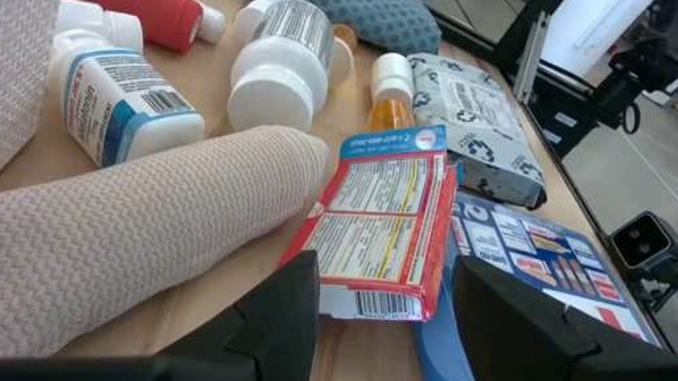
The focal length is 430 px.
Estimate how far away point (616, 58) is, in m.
0.869
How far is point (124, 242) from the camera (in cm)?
15.2
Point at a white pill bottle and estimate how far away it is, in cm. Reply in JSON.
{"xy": [130, 118], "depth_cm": 18.7}
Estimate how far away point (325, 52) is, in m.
0.299
